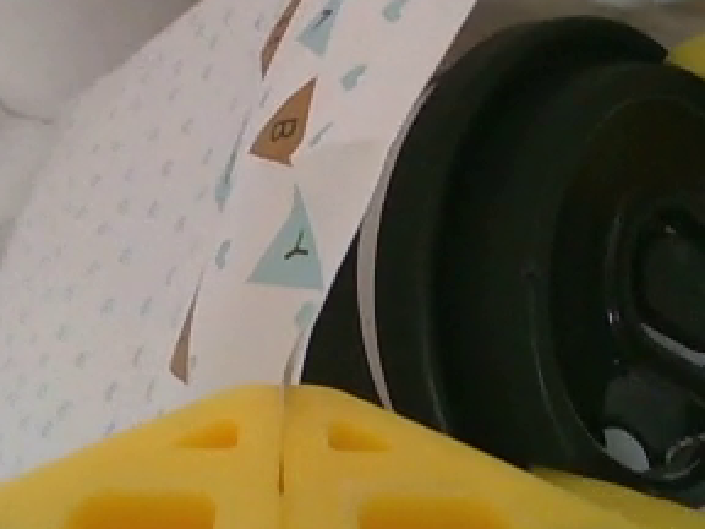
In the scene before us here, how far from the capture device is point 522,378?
0.434ft

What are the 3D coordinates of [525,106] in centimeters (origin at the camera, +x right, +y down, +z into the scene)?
(2.5, -2.3, 14.1)

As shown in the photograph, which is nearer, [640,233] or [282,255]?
[282,255]

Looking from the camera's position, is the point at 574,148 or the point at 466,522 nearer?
the point at 466,522

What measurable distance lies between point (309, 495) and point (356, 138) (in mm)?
43

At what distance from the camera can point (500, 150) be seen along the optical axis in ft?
0.452

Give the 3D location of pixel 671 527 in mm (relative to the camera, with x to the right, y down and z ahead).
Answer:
(40, 33, 128)

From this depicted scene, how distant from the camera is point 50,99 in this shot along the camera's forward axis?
0.328 metres

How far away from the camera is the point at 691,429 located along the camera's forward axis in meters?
0.152

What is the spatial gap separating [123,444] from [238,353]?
2.9 cm

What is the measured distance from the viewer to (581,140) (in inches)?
5.26

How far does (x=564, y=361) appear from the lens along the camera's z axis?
0.136 m

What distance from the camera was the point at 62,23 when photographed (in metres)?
0.328

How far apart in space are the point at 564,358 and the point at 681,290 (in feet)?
0.086

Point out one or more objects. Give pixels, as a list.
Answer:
- white patterned paper bag [209, 145]

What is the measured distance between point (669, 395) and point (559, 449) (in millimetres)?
24

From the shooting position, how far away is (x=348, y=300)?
0.477ft

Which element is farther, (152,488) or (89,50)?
(89,50)
